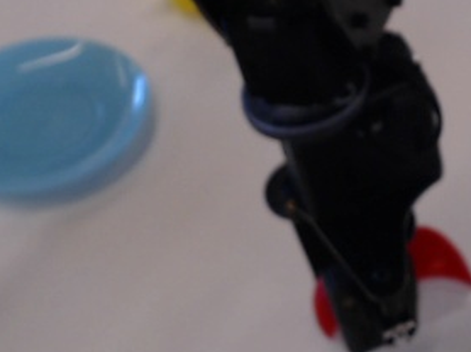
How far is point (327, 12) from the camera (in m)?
0.275
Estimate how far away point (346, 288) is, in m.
0.332
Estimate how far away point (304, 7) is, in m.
0.285
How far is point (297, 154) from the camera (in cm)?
31.2
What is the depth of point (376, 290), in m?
0.311
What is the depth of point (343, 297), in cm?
33.4
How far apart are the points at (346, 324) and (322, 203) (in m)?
0.045
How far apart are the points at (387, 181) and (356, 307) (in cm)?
4.3
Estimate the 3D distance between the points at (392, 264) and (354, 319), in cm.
3.6
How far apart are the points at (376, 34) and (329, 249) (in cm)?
11.7
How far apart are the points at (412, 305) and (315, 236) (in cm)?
5.4
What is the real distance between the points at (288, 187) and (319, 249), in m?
0.034
